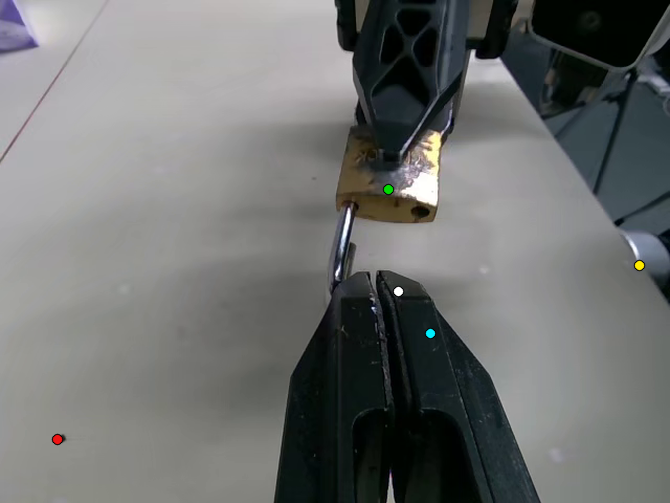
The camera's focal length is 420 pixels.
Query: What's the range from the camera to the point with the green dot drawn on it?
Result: I'd estimate 3.9 inches.
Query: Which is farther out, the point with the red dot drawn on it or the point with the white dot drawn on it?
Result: The point with the red dot drawn on it is deeper.
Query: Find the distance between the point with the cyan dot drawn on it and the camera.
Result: The depth is 2.7 inches.
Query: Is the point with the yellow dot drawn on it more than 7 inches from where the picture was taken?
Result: Yes.
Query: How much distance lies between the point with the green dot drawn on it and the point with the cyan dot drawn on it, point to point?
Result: 1.6 inches or so.
